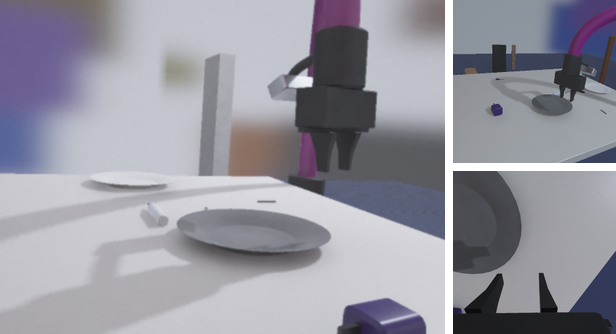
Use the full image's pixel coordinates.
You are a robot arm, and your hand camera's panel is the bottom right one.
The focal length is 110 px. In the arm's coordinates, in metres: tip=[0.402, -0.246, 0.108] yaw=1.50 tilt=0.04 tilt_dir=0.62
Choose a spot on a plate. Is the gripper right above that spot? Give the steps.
Plate: at (483, 222)
Where the gripper would land: (524, 243)
Error right in the image ≈ -0.062 m
Error up in the image ≈ 0.041 m
Image right, in the arm's axes = (cos(yaw), sin(yaw)) = (cos(1.50), sin(1.50)) = (0.071, 0.997)
Image up, in the arm's axes = (-sin(yaw), cos(yaw)) = (-0.997, 0.071)
Move = error right × image right + error up × image up = -0.062 × (0.071, 0.997) + 0.041 × (-0.997, 0.071) = (-0.045, -0.059) m
Target = tip + move = (0.402, -0.246) + (-0.045, -0.059) = (0.357, -0.305) m
Distance to move = √((-0.045)² + (-0.059)²) = 0.074 m
Lined up (within 0.02 m)? 0.074 ≥ 0.02, so no
